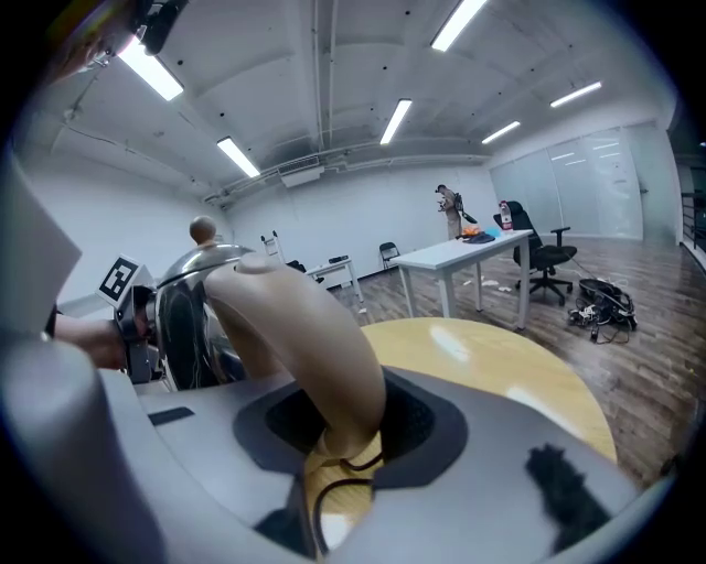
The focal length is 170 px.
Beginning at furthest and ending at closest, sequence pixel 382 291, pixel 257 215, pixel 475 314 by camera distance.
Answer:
1. pixel 257 215
2. pixel 382 291
3. pixel 475 314

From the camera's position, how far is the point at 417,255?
3.641 feet

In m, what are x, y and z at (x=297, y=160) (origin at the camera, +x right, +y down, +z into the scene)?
(-1.161, -2.444, 2.814)

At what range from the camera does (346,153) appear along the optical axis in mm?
2955

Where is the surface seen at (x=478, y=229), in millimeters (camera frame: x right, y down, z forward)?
(956, -406, 1094)

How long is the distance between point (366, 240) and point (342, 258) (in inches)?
61.18

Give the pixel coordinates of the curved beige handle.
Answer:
(314,332)

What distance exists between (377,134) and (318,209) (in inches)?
98.39

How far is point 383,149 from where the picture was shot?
3410mm

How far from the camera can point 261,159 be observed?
2850mm

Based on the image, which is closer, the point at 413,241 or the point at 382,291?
the point at 382,291

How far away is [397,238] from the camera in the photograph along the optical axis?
13.835 ft

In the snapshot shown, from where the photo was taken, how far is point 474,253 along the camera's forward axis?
70.6cm

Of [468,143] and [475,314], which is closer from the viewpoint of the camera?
[475,314]

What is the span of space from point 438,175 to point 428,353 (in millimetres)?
5485

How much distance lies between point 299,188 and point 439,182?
389.4cm

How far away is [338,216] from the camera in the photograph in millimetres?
3951

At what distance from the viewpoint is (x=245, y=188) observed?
129.52 inches
